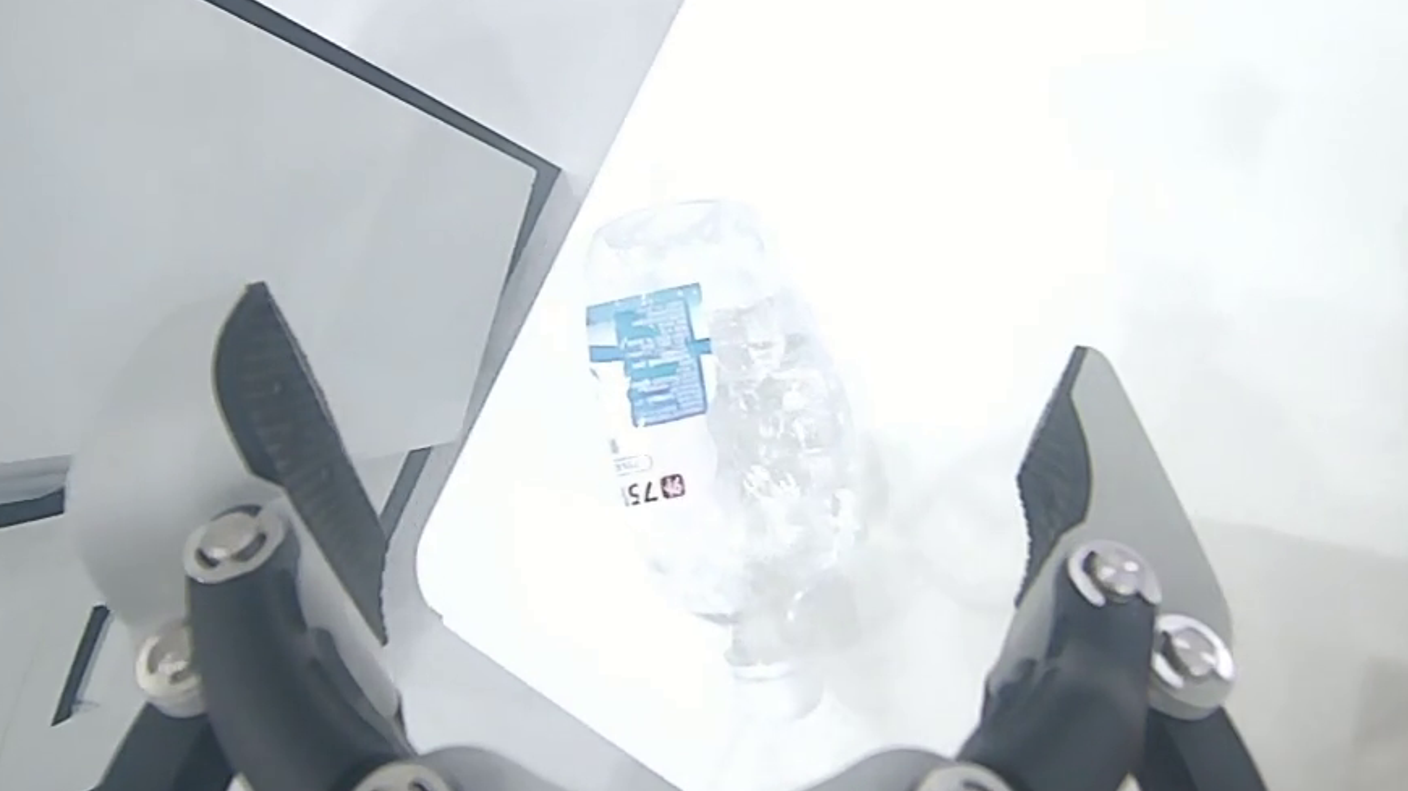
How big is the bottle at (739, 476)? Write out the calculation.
Real size ≈ 20.0 cm
Endpoints: (684, 203), (787, 712)
Size in pixels = √((787 - 684)² + (712 - 203)²) = 519 px
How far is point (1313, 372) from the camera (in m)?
0.262
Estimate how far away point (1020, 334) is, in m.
0.287
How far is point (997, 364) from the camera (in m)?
0.288
